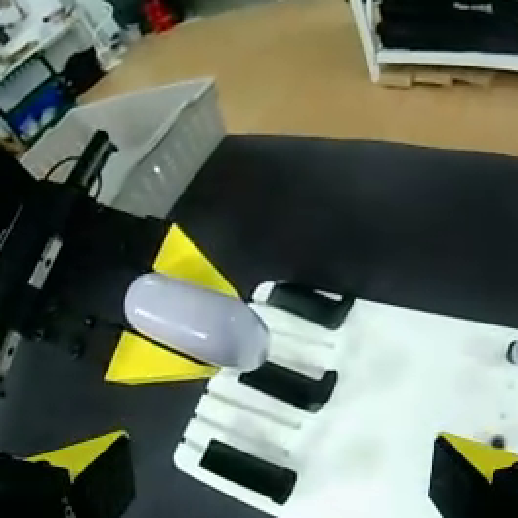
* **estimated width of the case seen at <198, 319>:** 2.3 cm
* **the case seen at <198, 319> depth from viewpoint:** 12.8 cm
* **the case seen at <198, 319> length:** 5.1 cm
